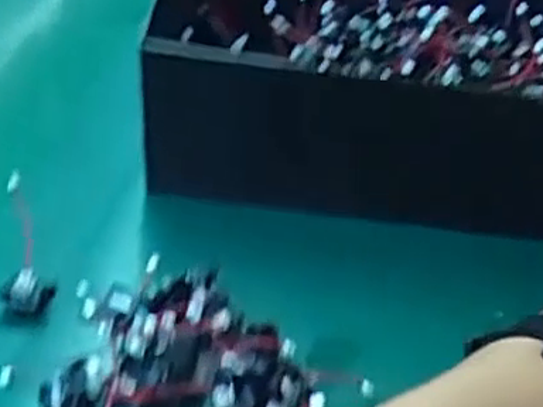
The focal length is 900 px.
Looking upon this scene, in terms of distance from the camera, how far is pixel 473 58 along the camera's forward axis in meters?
0.50

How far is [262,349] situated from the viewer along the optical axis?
36.5 cm

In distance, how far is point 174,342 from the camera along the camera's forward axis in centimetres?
37.3

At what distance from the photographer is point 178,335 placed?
375mm

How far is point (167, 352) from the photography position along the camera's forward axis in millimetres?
373

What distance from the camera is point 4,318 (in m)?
0.41

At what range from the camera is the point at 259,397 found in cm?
35.2

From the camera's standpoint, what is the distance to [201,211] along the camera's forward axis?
486 millimetres

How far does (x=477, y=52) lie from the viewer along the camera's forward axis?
500 mm
